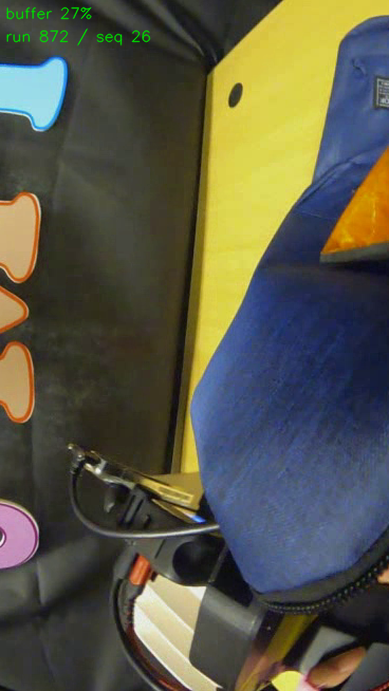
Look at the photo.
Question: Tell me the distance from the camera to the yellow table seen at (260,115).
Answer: 0.451 m

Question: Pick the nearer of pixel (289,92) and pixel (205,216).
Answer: pixel (289,92)

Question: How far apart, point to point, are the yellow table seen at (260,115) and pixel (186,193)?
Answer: 0.226 m

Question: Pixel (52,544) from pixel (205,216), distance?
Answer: 0.714 m

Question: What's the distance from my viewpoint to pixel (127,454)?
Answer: 0.597 m

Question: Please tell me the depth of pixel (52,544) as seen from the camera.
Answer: 0.510 m

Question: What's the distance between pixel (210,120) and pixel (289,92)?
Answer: 0.273 m

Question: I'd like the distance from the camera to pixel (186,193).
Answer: 0.610 m

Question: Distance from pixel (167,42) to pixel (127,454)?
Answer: 0.871 m

